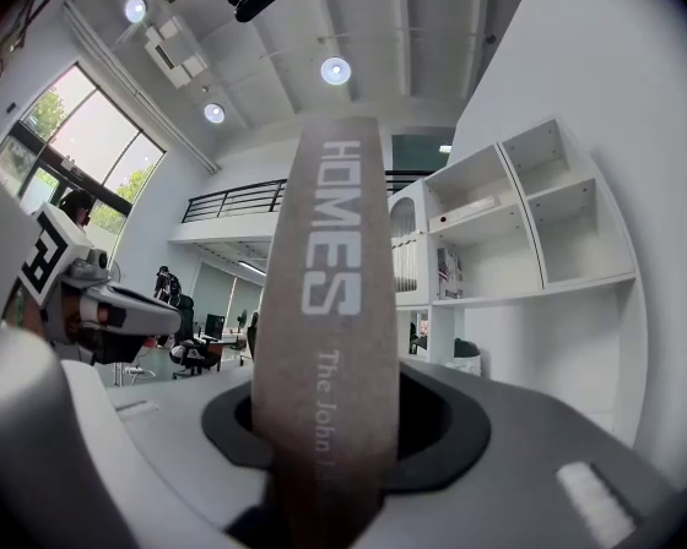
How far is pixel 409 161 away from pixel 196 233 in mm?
4850

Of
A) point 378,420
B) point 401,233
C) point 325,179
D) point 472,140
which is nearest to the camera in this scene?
point 378,420

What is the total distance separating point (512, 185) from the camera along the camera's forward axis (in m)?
0.482

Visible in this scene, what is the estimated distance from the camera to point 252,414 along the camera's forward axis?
5.3cm

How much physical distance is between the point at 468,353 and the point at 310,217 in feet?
5.627

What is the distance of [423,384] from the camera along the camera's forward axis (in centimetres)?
6.4

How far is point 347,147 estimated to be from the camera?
0.300 ft

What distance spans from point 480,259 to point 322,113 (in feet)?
16.137

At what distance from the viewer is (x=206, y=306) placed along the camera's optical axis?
16.885 ft

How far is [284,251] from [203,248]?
6.328 m

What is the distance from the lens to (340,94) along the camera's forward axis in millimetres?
3254

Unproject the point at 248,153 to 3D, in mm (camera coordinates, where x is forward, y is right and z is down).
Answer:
(4036, -2526, -3166)

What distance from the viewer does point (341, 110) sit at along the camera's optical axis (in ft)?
11.304

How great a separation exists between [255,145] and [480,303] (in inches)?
223.30

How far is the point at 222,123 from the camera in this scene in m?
3.840

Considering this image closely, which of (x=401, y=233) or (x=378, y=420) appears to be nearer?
(x=378, y=420)

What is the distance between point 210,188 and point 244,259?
7.438ft

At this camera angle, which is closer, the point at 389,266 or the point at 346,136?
the point at 389,266

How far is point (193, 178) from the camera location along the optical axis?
405.9 cm

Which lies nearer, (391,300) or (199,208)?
(391,300)

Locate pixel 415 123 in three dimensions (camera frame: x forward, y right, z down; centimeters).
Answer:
(293.1, 144.1, -304.5)

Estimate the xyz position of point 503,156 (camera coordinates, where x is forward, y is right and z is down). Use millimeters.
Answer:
(506, 628, -460)

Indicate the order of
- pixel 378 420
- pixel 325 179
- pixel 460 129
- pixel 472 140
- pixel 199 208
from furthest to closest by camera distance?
pixel 199 208, pixel 460 129, pixel 472 140, pixel 325 179, pixel 378 420
